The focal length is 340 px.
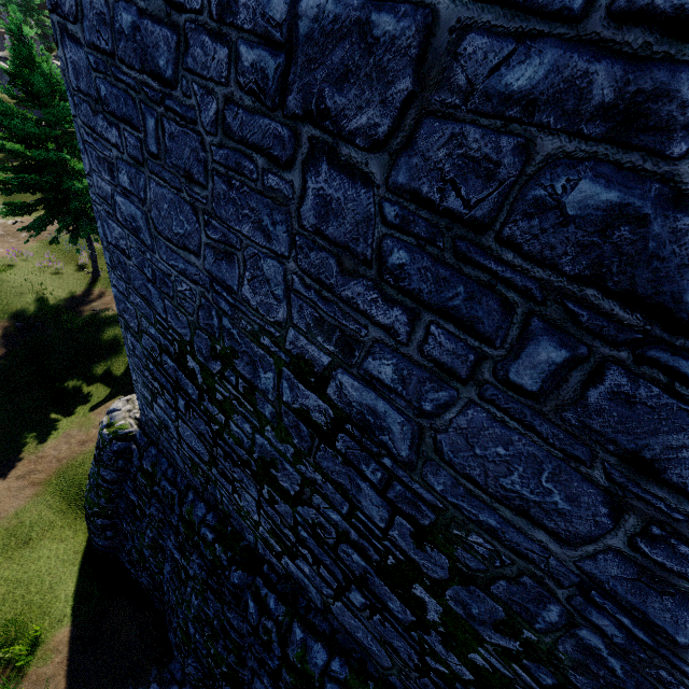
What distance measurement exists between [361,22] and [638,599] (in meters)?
3.09

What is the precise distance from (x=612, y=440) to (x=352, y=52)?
216 centimetres

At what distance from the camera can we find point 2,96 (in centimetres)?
3397

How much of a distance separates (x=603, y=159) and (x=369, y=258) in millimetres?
1118

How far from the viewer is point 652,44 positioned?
1.05 metres

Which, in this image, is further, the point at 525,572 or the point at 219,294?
the point at 219,294

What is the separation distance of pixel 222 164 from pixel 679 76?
8.19 feet

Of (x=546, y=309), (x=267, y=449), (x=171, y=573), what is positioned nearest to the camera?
(x=546, y=309)

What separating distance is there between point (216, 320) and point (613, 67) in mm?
3284

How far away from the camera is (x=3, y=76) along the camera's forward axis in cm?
4034

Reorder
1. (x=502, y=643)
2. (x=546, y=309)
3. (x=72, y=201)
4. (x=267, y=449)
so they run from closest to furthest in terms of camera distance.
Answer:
1. (x=546, y=309)
2. (x=502, y=643)
3. (x=267, y=449)
4. (x=72, y=201)

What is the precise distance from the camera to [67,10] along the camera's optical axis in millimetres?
3146

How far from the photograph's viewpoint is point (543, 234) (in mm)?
1418

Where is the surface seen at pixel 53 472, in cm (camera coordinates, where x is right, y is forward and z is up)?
(-967, 1145, -424)

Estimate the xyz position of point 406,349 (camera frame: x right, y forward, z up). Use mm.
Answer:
(376, 2090, -29)

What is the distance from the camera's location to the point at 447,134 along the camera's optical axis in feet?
4.95

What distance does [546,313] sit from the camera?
4.99 feet

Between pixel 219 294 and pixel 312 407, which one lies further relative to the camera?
pixel 219 294

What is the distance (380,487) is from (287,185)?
2330mm

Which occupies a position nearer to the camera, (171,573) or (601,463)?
(601,463)

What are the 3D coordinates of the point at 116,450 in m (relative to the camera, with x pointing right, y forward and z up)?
(-4.91, 7.43, -2.29)

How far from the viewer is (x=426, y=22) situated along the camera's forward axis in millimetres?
1405

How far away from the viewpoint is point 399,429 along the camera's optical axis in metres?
2.38
